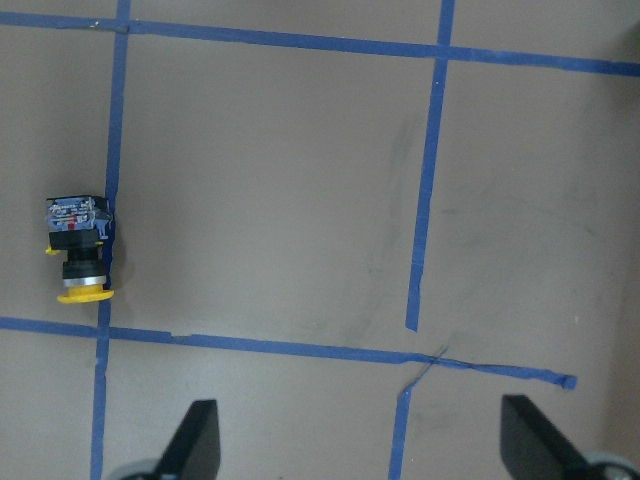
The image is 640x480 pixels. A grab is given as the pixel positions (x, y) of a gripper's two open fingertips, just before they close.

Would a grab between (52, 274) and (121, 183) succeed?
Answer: Yes

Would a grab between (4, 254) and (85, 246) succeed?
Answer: No

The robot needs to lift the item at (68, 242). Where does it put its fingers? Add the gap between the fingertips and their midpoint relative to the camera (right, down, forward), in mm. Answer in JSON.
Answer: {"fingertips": [[44, 250], [127, 245]], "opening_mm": 65, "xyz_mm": [-181, 5, 356]}

